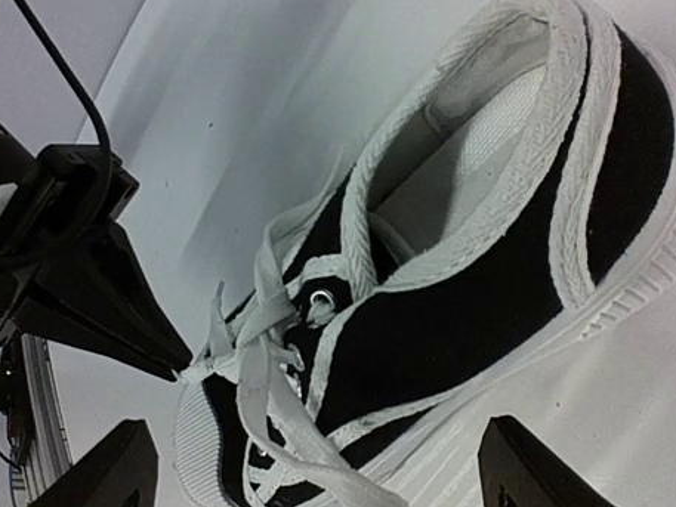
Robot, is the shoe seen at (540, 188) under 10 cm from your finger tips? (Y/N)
Y

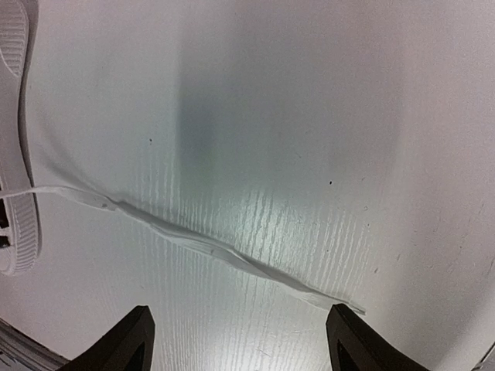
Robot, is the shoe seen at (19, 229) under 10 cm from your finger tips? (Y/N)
N

